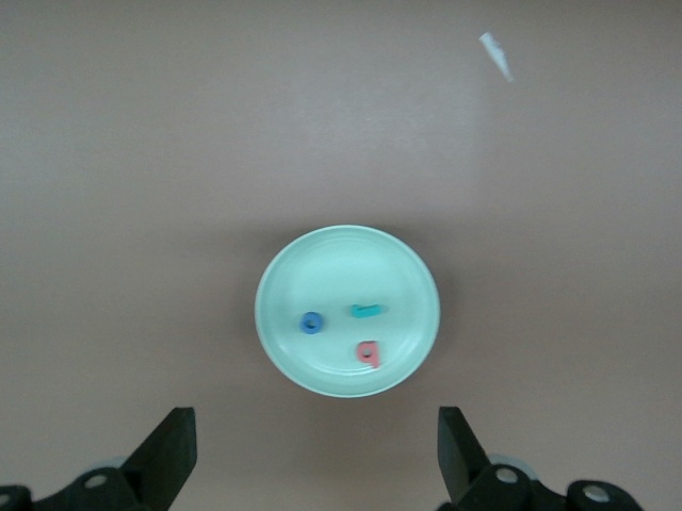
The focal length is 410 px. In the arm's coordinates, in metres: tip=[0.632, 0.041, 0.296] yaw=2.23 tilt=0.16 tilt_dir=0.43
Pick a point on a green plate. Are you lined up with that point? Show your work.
Green plate: pixel (271, 277)
Where the gripper would land: (344, 251)
Error right in the image ~ -0.079 m
Error up in the image ~ -0.024 m
Image right, in the arm's axes = (cos(yaw), sin(yaw)) = (cos(2.23), sin(2.23)) = (-0.612, 0.790)
Image up, in the arm's axes = (-sin(yaw), cos(yaw)) = (-0.790, -0.612)
Move = error right * image right + error up * image up = -0.079 * (-0.612, 0.790) + (-0.024) * (-0.790, -0.612) = (0.067, -0.048) m
Goal = tip + move = (0.632, 0.041) + (0.067, -0.048) = (0.699, -0.007) m
Length of the move = sqrt(0.067**2 + (-0.048)**2) = 0.082 m
Lined up (within 0.02 m)? 0.082 >= 0.02, so no
